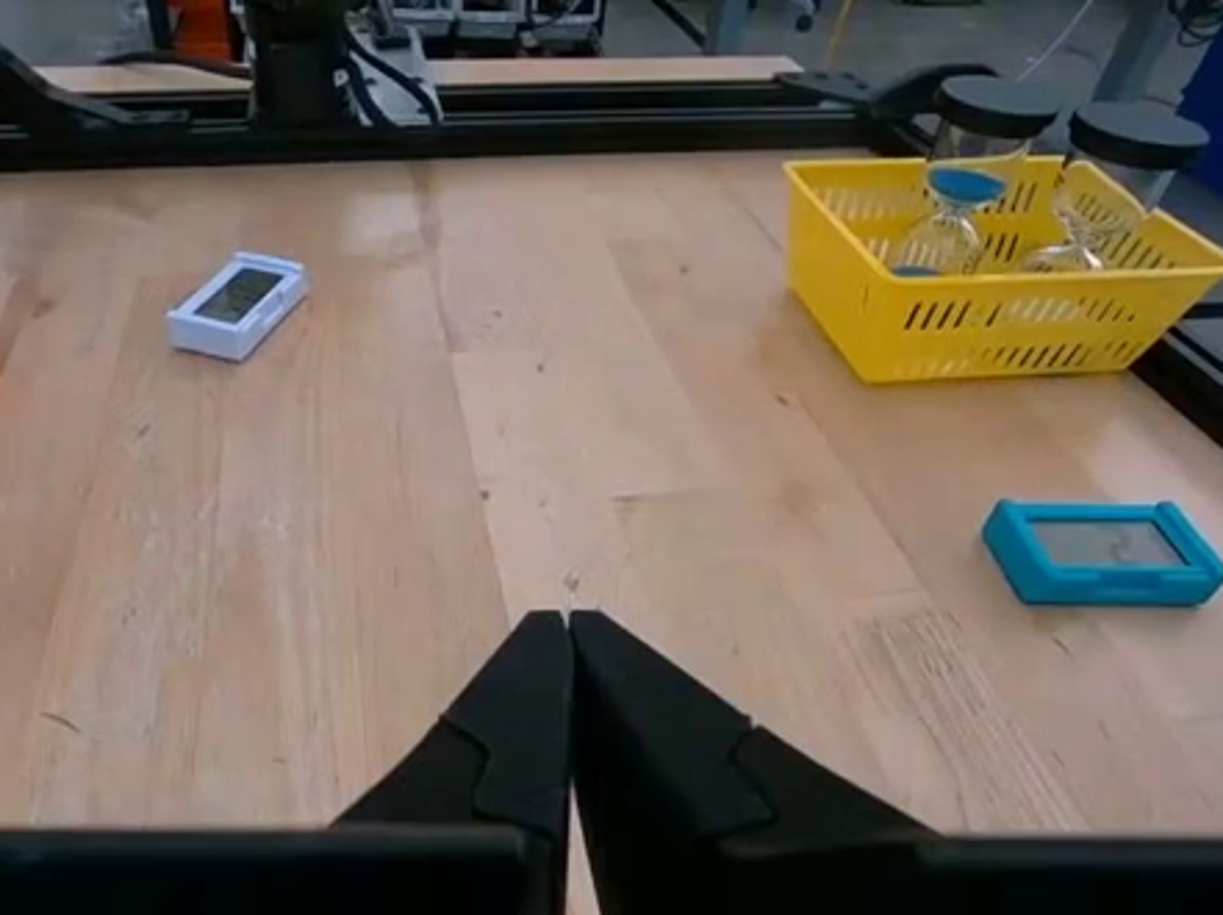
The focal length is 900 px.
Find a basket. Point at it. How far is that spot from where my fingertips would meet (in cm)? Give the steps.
Where the fingertips would meet: at (567, 642), depth: about 10.9 cm
Basket: at (991, 323), depth: about 36.1 cm
Ahead = object depth - fingertip depth = 36.1 - 10.9 = 25.2 cm
Right of the fingertips: about 19.6 cm
Down from the fingertips: about -8.5 cm
Straight-line distance = sqrt(ahead^2 + right^2 + down^2) = sqrt(25.2^2 + 19.6^2 + (-8.5)^2) = 33.0 cm
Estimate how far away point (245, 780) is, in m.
0.240
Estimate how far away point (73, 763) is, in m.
0.242
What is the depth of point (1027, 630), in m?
0.287
